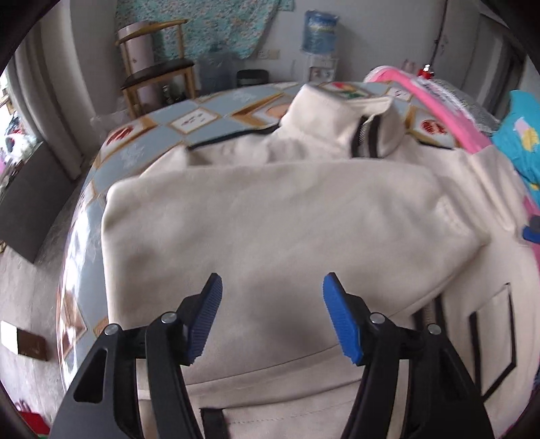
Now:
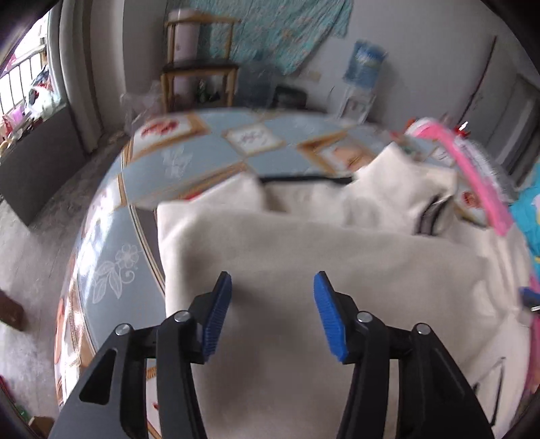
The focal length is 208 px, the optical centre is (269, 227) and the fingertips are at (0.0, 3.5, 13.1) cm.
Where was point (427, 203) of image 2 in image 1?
[355, 127]
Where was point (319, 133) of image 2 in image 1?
[255, 99]
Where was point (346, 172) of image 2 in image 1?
[275, 122]
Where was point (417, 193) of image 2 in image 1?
[340, 119]
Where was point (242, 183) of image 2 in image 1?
[173, 153]
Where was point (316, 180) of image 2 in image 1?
[241, 135]
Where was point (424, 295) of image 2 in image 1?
[377, 222]
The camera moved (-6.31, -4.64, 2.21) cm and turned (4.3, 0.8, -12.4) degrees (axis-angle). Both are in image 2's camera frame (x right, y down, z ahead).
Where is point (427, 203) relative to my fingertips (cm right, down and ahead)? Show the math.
In image 1: (355, 127)
Lens distortion: too large to triangulate
Depth by eye ~ 18.1 cm
Right of the camera ~ 17.5 cm
Down from the camera ~ -2.6 cm
From the fingertips = (right, down, depth) - fingertips = (17.5, -2.6, 18.1) - (0.0, 3.5, 13.1) = (17.5, -6.1, 5.0) cm
Would the fingertips close on that exact spot? no
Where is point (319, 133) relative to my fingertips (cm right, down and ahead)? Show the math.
In image 1: (255, 99)
Lens distortion: too large to triangulate
Depth by eye ~ 30.4 cm
Right of the camera ~ 8.0 cm
Down from the camera ~ -15.1 cm
From the fingertips = (right, down, depth) - fingertips = (8.0, -15.1, 30.4) - (0.0, 3.5, 13.1) = (8.0, -18.6, 17.3) cm
Would the fingertips close on that exact spot? no
